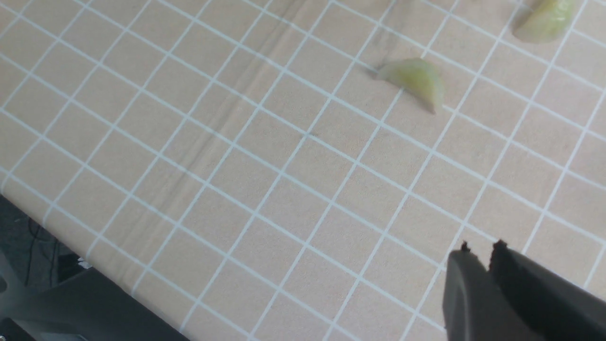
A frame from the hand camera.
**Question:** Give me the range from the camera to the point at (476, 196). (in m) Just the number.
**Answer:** 0.341

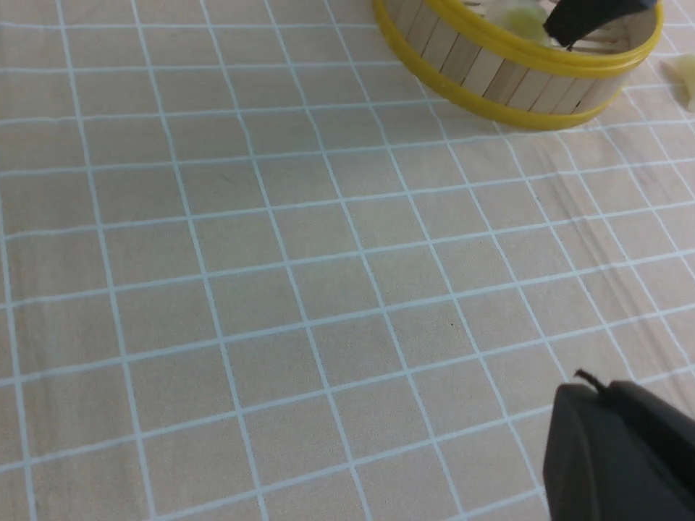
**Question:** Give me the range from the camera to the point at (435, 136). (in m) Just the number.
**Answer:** 0.490

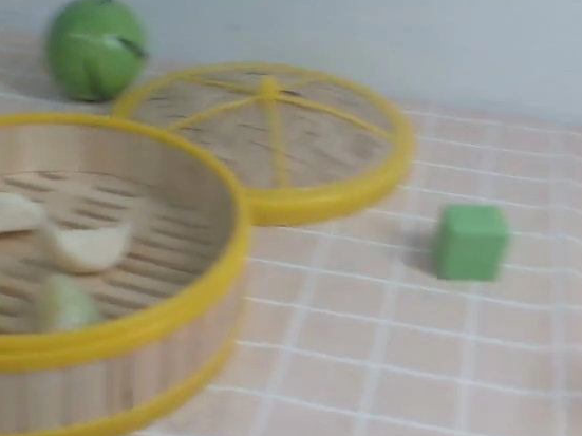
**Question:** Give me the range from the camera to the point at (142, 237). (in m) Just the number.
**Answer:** 0.536

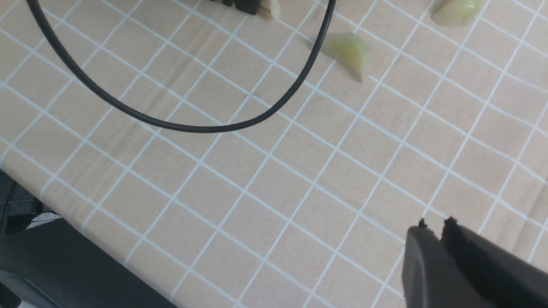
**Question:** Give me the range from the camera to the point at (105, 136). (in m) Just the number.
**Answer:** 0.353

